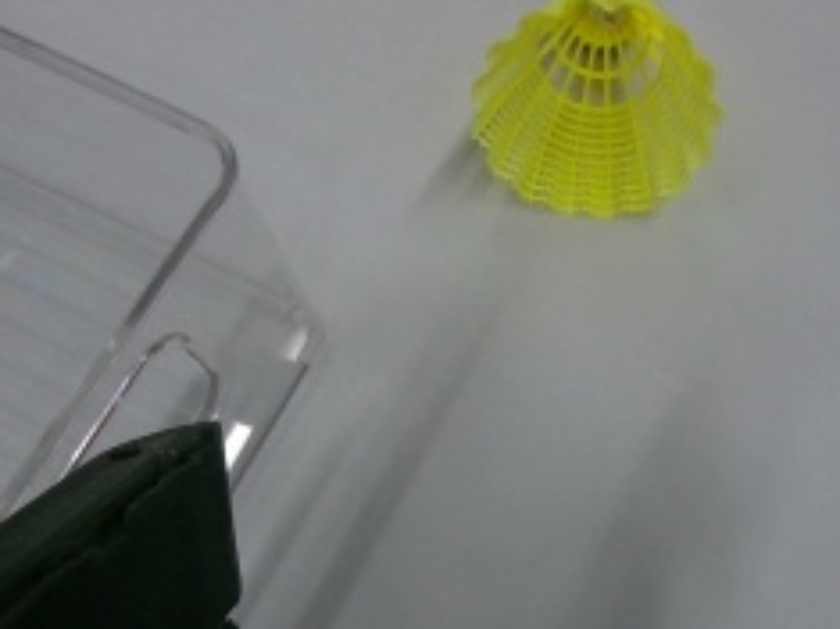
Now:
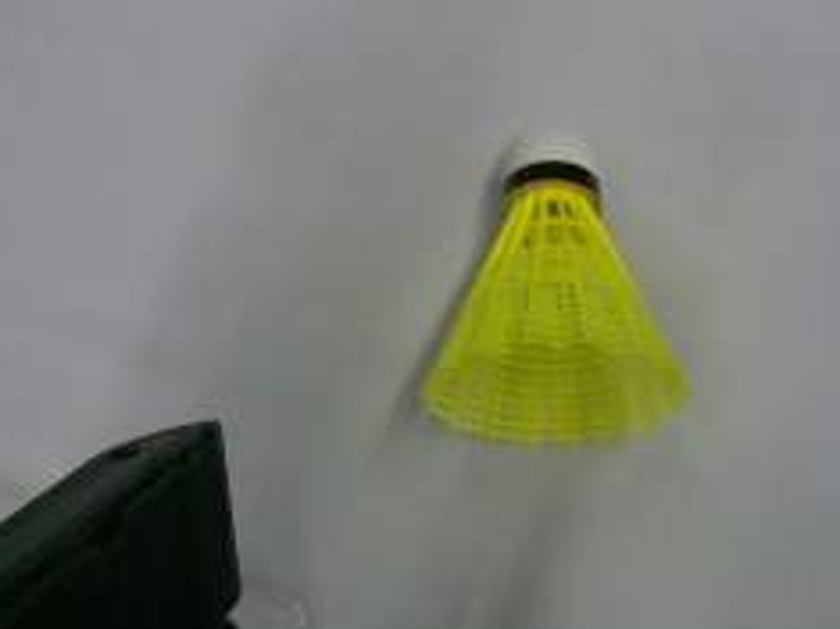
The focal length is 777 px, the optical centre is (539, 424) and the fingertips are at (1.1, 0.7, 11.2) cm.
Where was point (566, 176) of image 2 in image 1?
out of view
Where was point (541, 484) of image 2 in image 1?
[570, 250]
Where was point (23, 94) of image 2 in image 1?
out of view
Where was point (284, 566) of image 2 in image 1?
[310, 294]
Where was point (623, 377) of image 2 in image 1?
[656, 151]
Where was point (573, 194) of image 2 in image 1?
out of view
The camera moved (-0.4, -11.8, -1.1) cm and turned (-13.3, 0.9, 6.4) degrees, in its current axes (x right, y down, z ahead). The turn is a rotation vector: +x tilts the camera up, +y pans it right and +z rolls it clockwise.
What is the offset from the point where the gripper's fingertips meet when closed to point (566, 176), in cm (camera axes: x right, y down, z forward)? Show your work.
In image 1: out of view, so can't triangulate
Depth ≈ 19.6 cm
Right of the camera = (x - centre x) * depth / focal length = (566 - 539) * 19.6 / 777 = 0.7 cm
Down from the camera = (y - centre y) * depth / focal length = (176 - 424) * 19.6 / 777 = -6.3 cm
Offset = (right, down, depth) - fingertips = (0.7, -6.3, 19.6) - (1.1, 0.7, 11.2) = (-0.4, -7.0, 8.4) cm
Between the fingers? no
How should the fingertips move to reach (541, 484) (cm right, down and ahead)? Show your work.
In image 1: (570, 250)
Lens distortion: small
Corrected for the turn = (570, 250) rotated by (13.3, -0.9, -6.4) degrees = (528, 45)
Parallax in y = 45 - 484 = -439 px
Pixels from centre = 45 - 424 = -379 px
Depth = (focal length * move down - pixels from centre * move ahead) / parallax = (777 * (-11.8) - (-379) * (-1.1)) / (-439) = (-9168.6 - 416.9) / (-439) = -9585.5 / (-439) = 21.8 cm
Right of the camera = (x - centre x) * depth / focal length = (541 - 539) * 21.8 / 777 = 0.1 cm
Down from the camera = (y - centre y) * depth / focal length = (484 - 424) * 21.8 / 777 = 1.7 cm
Offset = (right, down, depth) - fingertips = (0.1, 1.7, 21.8) - (1.1, 0.7, 11.2) = (-1.0, 1.0, 10.6) cm
Between the fingers? no
